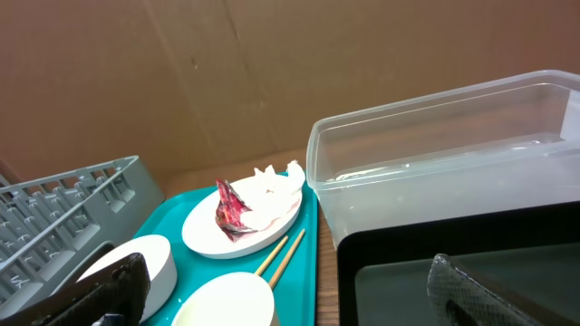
* **camera range to the plate at 206,240:** 420 millimeters
* **the plate at 206,240 horizontal side vs hand:** left
